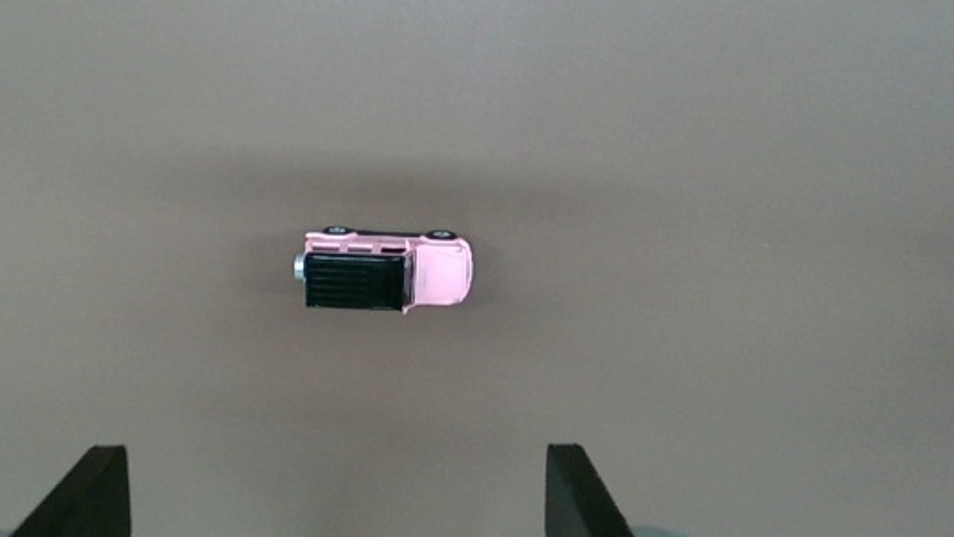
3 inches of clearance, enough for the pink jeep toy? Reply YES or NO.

YES

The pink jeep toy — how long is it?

5.1 inches

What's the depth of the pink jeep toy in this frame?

19.9 inches

